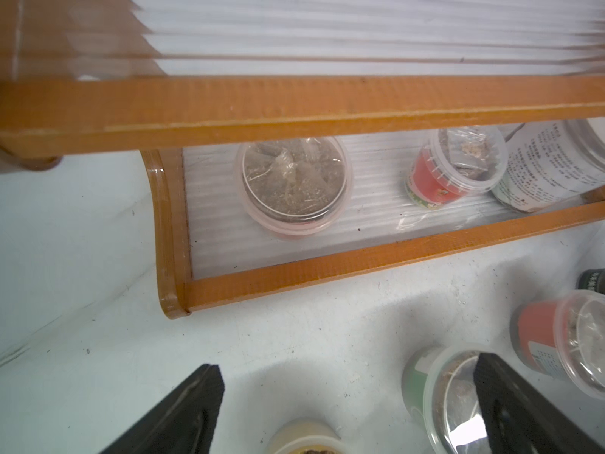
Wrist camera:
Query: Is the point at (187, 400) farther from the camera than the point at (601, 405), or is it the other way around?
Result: point at (601, 405)
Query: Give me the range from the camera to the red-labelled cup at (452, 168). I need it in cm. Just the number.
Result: 18.5
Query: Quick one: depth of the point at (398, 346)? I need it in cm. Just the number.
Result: 22.5
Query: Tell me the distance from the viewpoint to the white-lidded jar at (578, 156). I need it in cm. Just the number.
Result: 16.7
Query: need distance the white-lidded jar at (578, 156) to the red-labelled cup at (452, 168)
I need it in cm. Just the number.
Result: 9.0
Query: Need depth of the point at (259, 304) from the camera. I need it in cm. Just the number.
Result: 22.1
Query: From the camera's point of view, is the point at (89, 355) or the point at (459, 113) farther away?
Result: point at (89, 355)
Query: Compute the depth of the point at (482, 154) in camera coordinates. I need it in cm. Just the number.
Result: 19.2
